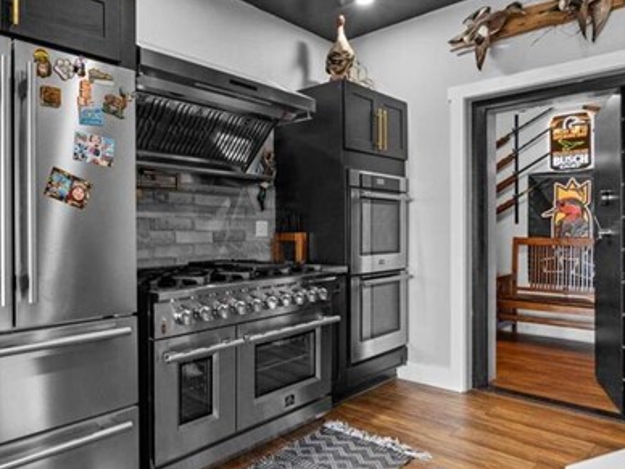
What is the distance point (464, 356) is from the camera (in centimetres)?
376

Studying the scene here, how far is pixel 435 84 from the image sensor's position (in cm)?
390

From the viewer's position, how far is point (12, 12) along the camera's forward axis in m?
1.51

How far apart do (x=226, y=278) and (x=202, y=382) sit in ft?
1.70

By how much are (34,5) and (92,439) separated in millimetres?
1590

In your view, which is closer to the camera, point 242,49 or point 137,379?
point 137,379

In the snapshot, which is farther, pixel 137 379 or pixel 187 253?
pixel 187 253

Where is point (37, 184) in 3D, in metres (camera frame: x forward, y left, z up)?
(1.56, 0.95, 0.17)

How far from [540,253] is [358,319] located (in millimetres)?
3463

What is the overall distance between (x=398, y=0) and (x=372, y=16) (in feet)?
0.98

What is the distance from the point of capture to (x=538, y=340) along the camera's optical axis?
17.7 ft

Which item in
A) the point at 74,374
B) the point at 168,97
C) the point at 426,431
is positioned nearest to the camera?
the point at 74,374

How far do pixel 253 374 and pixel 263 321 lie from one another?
275 millimetres

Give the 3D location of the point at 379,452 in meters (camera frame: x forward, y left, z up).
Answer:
(2.70, -0.34, -1.16)

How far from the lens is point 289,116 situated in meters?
3.23

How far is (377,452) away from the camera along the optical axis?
2697 mm

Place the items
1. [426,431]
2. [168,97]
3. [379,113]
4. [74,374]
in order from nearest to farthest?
[74,374] → [168,97] → [426,431] → [379,113]

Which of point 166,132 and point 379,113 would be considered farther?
point 379,113

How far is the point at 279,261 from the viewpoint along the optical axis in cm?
349

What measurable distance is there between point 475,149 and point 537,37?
31.9 inches

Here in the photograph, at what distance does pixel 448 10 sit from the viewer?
3812mm

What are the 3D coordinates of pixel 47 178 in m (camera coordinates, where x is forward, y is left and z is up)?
(1.60, 0.94, 0.20)

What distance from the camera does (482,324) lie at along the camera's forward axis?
3846 millimetres
